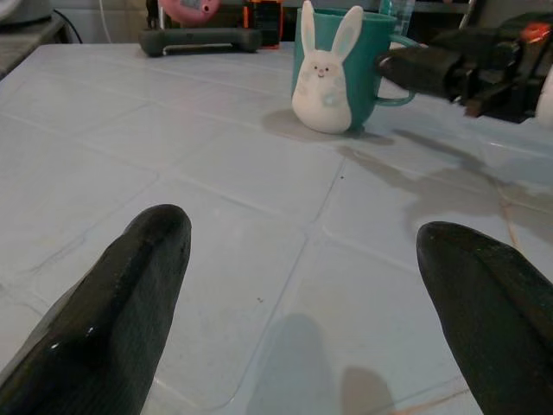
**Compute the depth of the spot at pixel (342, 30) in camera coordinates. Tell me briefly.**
257 mm or so.

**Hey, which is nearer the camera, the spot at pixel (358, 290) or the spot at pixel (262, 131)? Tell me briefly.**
The spot at pixel (358, 290), it seems.

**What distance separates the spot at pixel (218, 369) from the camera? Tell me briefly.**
Roughly 129 mm from the viewpoint.

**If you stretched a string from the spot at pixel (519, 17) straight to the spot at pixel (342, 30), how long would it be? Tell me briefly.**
They're about 110 mm apart.

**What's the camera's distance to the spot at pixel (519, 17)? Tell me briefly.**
It's about 211 mm away.

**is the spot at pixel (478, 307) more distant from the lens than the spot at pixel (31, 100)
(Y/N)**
N

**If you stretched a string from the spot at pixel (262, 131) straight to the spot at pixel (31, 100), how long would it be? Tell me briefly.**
Best guess: 244 mm.

